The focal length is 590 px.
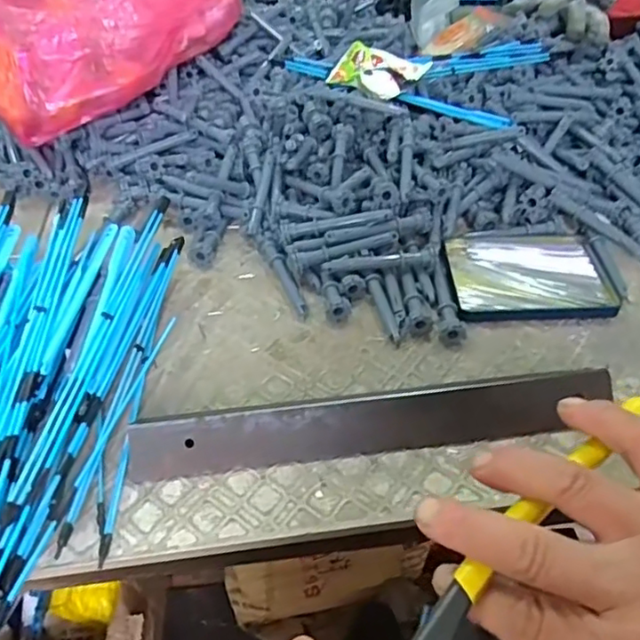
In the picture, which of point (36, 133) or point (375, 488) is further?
point (36, 133)

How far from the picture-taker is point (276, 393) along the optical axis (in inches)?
16.64

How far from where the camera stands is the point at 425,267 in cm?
49.7

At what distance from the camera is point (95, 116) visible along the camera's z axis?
59.9 centimetres

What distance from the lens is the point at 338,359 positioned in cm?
44.3

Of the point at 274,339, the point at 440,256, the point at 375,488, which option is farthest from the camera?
the point at 440,256

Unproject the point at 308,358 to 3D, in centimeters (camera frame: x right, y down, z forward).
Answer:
(-0.9, 2.9, 44.2)

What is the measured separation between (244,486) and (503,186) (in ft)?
1.205

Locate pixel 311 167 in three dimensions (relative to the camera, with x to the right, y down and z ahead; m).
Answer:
(-0.008, -0.146, 0.567)

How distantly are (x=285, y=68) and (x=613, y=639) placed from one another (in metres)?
0.591

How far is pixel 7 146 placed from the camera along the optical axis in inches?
24.95

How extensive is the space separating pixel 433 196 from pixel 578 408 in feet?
1.061

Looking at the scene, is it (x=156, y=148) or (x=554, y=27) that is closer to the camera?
(x=156, y=148)

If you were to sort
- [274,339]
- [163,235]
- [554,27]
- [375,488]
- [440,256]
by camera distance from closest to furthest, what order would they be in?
[375,488], [274,339], [440,256], [163,235], [554,27]

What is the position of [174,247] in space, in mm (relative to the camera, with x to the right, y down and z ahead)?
(-119, -59, 485)

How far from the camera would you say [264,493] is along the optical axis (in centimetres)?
36.5

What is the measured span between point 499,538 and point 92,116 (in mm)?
561

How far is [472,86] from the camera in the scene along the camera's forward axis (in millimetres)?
623

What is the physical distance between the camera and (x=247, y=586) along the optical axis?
3.122 ft

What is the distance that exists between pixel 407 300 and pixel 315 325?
0.251 ft

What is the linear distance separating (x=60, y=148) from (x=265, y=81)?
225 mm

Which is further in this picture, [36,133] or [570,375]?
[36,133]

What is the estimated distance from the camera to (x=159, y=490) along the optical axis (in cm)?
37.0
